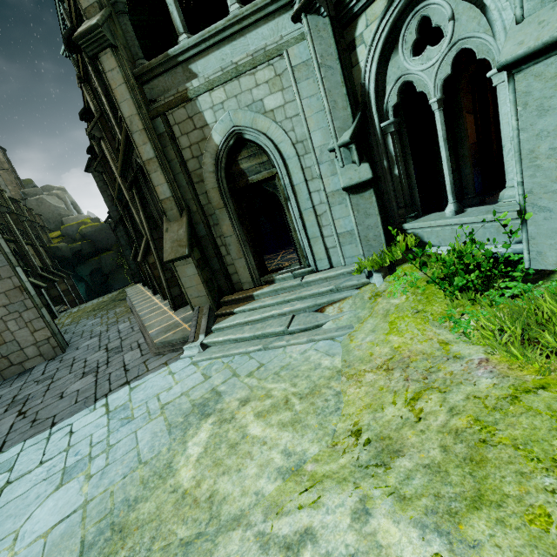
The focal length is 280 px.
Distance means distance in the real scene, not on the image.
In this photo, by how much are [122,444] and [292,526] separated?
11.3ft

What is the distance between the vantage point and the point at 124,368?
7.43 metres

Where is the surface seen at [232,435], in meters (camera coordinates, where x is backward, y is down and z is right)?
(-3.91, 2.21, -0.64)

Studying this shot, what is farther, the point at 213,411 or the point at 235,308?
the point at 235,308

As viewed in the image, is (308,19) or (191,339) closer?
(308,19)

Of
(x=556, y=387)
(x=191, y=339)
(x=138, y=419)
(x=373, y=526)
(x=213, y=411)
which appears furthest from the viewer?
(x=191, y=339)

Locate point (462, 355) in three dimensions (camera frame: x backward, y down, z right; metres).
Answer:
(-3.32, 0.92, 2.19)

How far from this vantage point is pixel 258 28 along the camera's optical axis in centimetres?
614

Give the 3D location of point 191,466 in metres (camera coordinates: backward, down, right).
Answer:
(-3.65, 2.46, -1.15)

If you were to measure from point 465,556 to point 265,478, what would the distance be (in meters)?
2.07

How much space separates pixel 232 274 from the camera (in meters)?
8.02

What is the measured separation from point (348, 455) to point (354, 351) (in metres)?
1.99

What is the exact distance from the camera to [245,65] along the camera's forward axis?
245 inches

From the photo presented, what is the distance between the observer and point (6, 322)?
998 centimetres

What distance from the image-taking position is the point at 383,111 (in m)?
5.88

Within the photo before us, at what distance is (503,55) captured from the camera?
11.5 feet

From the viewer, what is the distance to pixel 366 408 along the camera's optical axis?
3.38m

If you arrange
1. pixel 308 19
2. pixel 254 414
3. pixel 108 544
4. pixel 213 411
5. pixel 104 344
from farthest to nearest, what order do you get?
pixel 104 344
pixel 308 19
pixel 213 411
pixel 254 414
pixel 108 544

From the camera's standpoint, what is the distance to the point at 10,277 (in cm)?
995

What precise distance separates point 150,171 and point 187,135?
131cm

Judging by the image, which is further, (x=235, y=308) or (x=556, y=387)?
(x=235, y=308)

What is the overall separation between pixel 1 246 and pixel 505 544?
13.9 metres

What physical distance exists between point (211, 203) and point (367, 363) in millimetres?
5555
